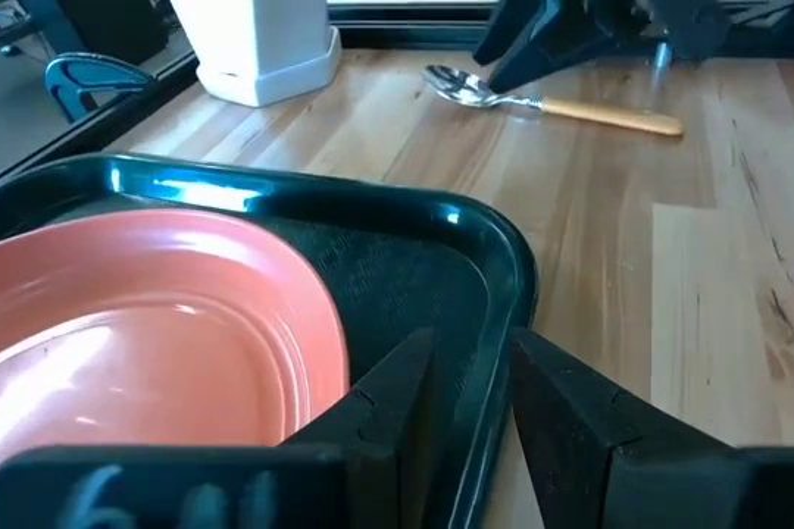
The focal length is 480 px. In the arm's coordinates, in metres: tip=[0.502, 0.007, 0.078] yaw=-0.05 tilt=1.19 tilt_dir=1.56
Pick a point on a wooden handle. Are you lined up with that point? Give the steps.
Wooden handle: pixel (657, 124)
Going straight down, the gripper lands at: (486, 480)
Error right in the image ≈ 0.133 m
Error up in the image ≈ 0.229 m
Image right, in the arm's axes = (cos(yaw), sin(yaw)) = (cos(-0.05), sin(-0.05)) = (0.999, -0.050)
Image up, in the arm's axes = (-sin(yaw), cos(yaw)) = (0.050, 0.999)
Move = error right * image right + error up * image up = 0.133 * (0.999, -0.050) + 0.229 * (0.050, 0.999) = (0.144, 0.222) m
Goal = tip + move = (0.502, 0.007) + (0.144, 0.222) = (0.646, 0.229) m
Length of the move = sqrt(0.144^2 + 0.222^2) = 0.265 m
Lined up (within 0.02 m)? 0.265 >= 0.02, so no
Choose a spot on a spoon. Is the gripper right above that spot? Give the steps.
Spoon: pixel (458, 85)
Going straight down, the gripper lands at: (486, 480)
Error right in the image ≈ 0.003 m
Error up in the image ≈ 0.296 m
Image right, in the arm's axes = (cos(yaw), sin(yaw)) = (cos(-0.05), sin(-0.05)) = (0.999, -0.050)
Image up, in the arm's axes = (-sin(yaw), cos(yaw)) = (0.050, 0.999)
Move = error right * image right + error up * image up = 0.003 * (0.999, -0.050) + 0.296 * (0.050, 0.999) = (0.018, 0.296) m
Goal = tip + move = (0.502, 0.007) + (0.018, 0.296) = (0.520, 0.303) m
Length of the move = sqrt(0.018^2 + 0.296^2) = 0.297 m
Lined up (within 0.02 m)? 0.297 >= 0.02, so no
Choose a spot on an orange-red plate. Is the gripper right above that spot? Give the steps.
Orange-red plate: pixel (152, 331)
Going straight down, the gripper lands at: (486, 480)
Error right in the image ≈ -0.153 m
Error up in the image ≈ 0.079 m
Image right, in the arm's axes = (cos(yaw), sin(yaw)) = (cos(-0.05), sin(-0.05)) = (0.999, -0.050)
Image up, in the arm's axes = (-sin(yaw), cos(yaw)) = (0.050, 0.999)
Move = error right * image right + error up * image up = -0.153 * (0.999, -0.050) + 0.079 * (0.050, 0.999) = (-0.149, 0.087) m
Goal = tip + move = (0.502, 0.007) + (-0.149, 0.087) = (0.353, 0.094) m
Length of the move = sqrt((-0.149)^2 + 0.087^2) = 0.173 m
Lined up (within 0.02 m)? 0.173 >= 0.02, so no
